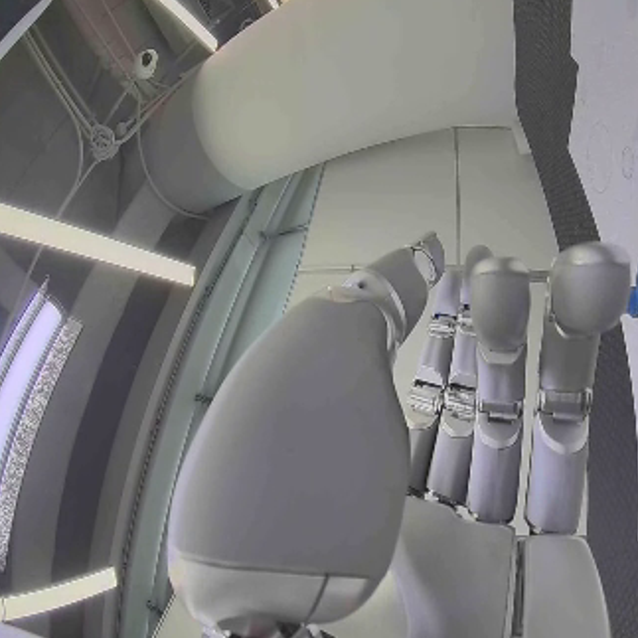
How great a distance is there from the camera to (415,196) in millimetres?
1262

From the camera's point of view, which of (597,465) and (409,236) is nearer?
(597,465)

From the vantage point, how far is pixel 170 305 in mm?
1560

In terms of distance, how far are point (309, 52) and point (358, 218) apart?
70.8 centimetres

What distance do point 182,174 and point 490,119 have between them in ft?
6.013

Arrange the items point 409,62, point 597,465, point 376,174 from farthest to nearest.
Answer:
point 376,174 → point 409,62 → point 597,465

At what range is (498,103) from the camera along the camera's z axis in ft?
3.109

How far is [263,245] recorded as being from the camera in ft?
6.982

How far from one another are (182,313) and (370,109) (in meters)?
1.321

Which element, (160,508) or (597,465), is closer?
(597,465)

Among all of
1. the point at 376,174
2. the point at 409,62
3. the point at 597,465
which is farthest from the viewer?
the point at 376,174

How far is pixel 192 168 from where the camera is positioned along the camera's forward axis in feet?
5.161

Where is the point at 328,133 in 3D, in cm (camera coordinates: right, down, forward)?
(2.6, -79.3, 132.4)

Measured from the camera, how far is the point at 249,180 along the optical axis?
5.410 feet

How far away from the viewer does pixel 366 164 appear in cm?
155.8

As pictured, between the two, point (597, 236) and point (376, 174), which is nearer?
point (597, 236)

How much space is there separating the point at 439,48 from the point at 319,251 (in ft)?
3.226

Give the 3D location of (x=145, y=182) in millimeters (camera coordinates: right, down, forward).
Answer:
(-1195, -730, 1581)

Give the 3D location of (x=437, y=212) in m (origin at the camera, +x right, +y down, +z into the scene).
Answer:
(0.549, -0.418, 1.160)

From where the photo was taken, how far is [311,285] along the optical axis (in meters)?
1.347

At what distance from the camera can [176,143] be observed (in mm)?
1441

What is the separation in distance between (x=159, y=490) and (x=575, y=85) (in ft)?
5.973

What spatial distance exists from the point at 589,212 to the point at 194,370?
175.7 cm
